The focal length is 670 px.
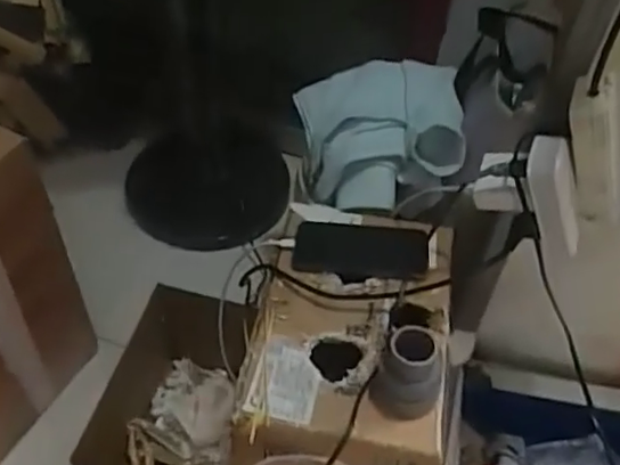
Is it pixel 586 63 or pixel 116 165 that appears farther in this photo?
pixel 116 165

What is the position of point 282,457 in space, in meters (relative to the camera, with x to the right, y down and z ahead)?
(-0.029, 0.224, 0.678)

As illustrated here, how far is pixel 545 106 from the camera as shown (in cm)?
81.1

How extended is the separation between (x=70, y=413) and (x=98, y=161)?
0.649 metres

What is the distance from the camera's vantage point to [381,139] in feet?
3.334

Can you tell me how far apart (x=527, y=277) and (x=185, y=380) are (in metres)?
0.687

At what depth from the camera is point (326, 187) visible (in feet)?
3.461

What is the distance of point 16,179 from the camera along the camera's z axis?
106.4 centimetres

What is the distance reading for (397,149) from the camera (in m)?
1.008

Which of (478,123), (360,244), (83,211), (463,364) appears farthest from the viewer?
(83,211)

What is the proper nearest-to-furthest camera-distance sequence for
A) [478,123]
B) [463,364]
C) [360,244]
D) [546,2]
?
[360,244] → [478,123] → [463,364] → [546,2]

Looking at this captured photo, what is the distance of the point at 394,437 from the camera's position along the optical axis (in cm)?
69.0

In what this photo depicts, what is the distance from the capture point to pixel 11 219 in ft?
3.622

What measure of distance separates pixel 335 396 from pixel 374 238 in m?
0.228

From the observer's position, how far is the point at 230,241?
1527 millimetres

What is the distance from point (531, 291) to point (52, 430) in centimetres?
96.4

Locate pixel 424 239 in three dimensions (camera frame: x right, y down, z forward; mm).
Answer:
(139, 8, 840)

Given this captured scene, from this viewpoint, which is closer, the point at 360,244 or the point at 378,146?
the point at 360,244

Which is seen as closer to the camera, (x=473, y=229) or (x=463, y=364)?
(x=473, y=229)

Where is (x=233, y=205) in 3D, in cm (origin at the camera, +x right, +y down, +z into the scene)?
(-18.5, -6.5, 158.0)

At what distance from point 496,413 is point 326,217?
48.6 centimetres

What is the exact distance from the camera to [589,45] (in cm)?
68.9

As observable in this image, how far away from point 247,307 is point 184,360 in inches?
9.60
